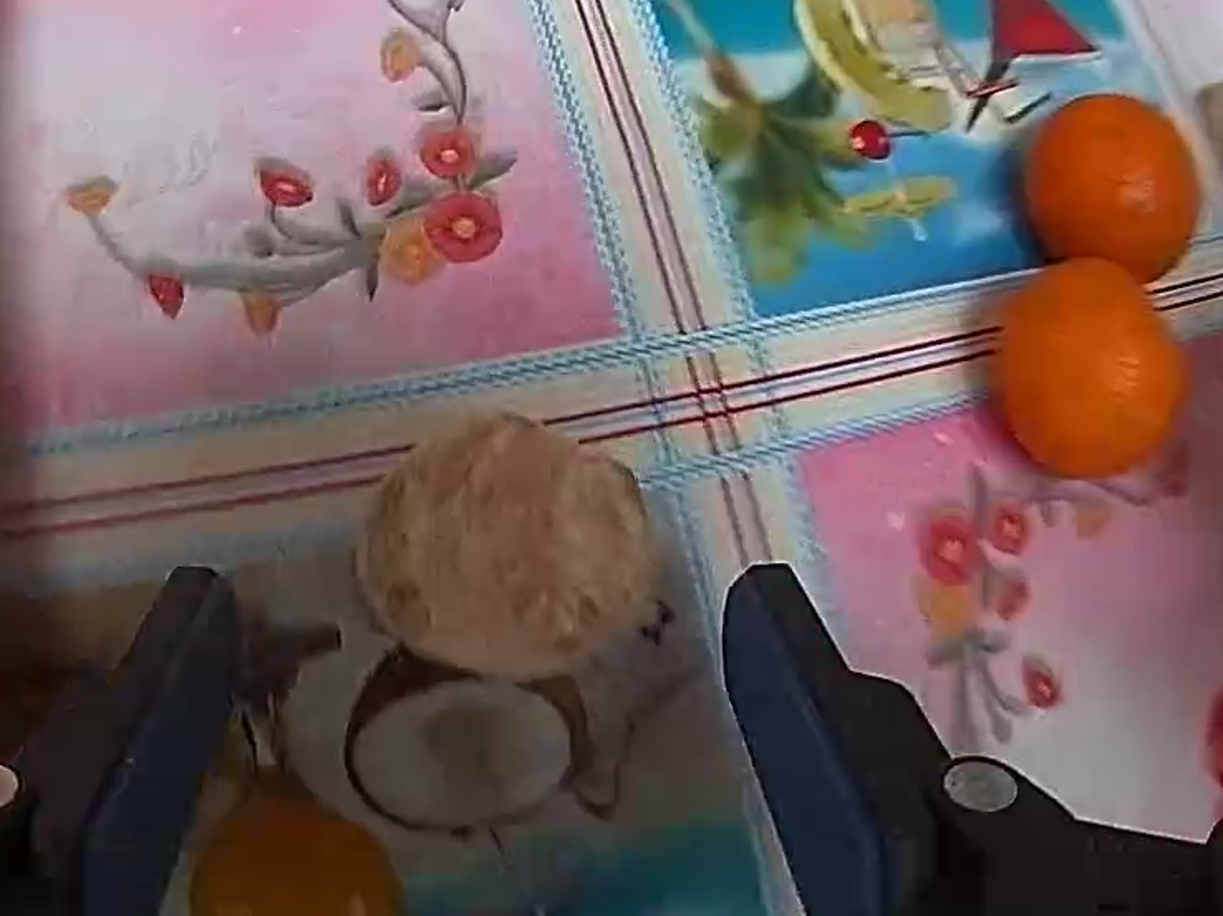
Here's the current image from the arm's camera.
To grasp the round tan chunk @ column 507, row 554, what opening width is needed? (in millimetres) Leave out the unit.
38

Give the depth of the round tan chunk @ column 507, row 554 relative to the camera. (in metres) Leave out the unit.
0.13

